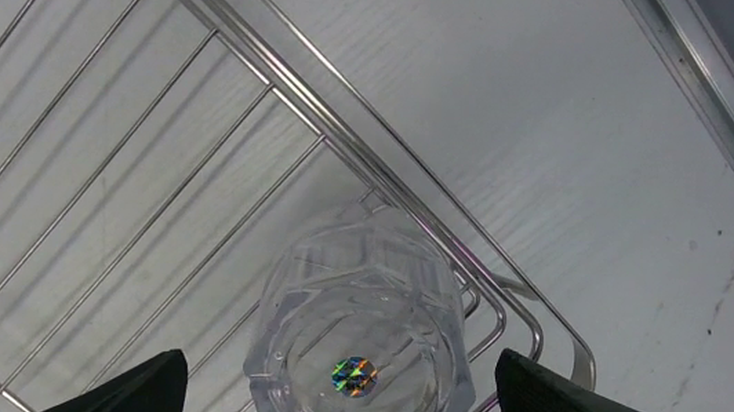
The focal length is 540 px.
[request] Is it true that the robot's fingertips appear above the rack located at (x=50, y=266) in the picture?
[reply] no
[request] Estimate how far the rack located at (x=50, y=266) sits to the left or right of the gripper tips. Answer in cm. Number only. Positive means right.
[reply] -14.3
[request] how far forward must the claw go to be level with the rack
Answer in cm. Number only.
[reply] 9.4
